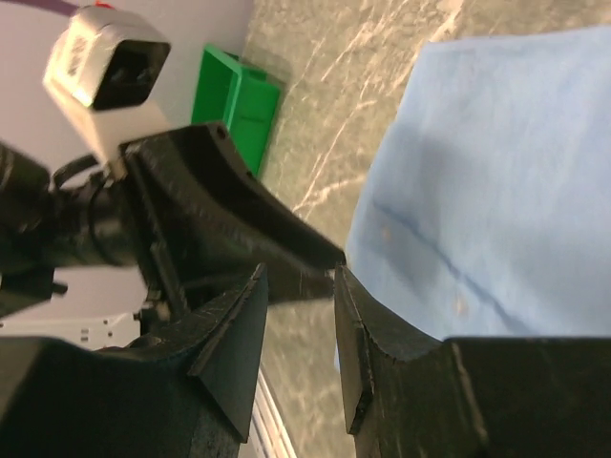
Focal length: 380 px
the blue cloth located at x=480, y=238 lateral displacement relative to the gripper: Right by 10.2 centimetres.
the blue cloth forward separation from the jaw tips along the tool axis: 5.3 centimetres.
